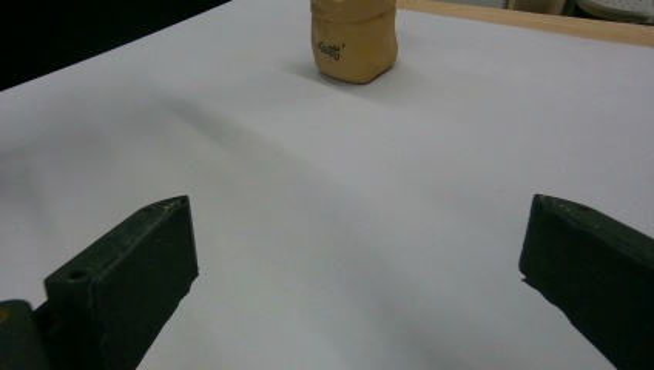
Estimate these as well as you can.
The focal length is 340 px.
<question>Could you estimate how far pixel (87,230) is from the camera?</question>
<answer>23.6 centimetres</answer>
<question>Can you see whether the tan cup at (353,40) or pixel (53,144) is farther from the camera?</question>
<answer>pixel (53,144)</answer>
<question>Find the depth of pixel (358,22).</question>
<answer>27.9 centimetres</answer>
